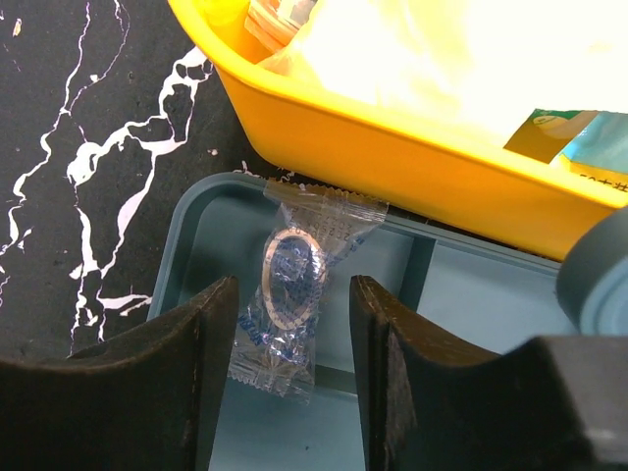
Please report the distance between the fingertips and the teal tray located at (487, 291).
0.106 metres
